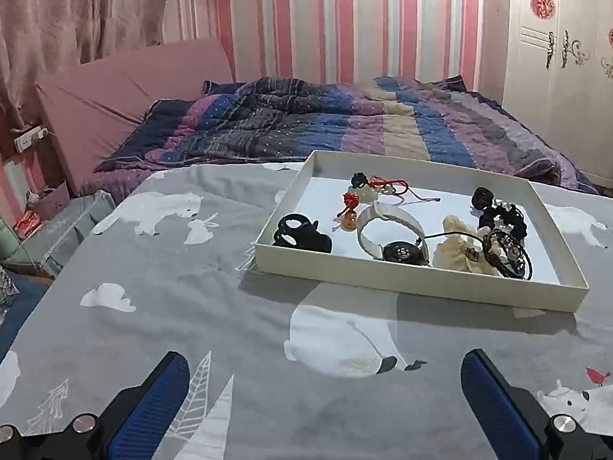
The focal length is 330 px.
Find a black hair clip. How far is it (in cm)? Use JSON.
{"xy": [302, 236], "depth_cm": 31.6}
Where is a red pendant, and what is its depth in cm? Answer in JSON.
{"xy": [350, 204], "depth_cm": 38.3}
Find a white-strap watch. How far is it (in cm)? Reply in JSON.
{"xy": [391, 236], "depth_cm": 36.3}
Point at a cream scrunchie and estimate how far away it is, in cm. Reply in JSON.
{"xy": [458, 247], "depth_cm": 30.9}
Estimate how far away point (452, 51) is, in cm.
225.5
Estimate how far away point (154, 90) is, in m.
1.60
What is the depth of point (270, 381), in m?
0.23
